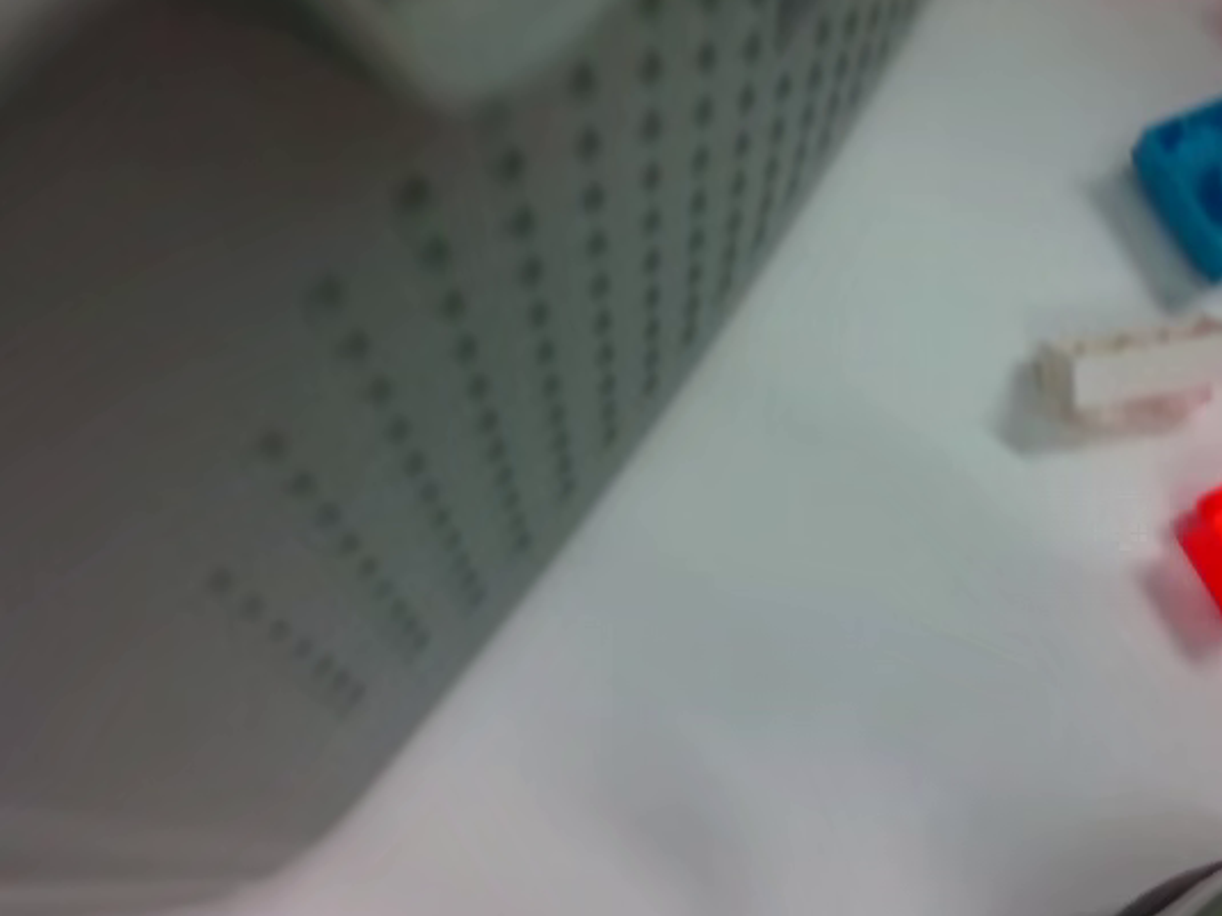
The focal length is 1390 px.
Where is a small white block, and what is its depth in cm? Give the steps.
Position in the image: (1159, 373)
Edges: (1139, 332), (1155, 420)
Size in pixels = √((1155 − 1139)² + (420 − 332)²) = 89 px
Physical size ≈ 1.6 cm
Distance from the camera = focal length × physical size / size in pixels = 1390 × 1.6 / 89 = 25.0 cm
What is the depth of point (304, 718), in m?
0.161
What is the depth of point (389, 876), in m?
0.223
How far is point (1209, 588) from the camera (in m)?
0.244
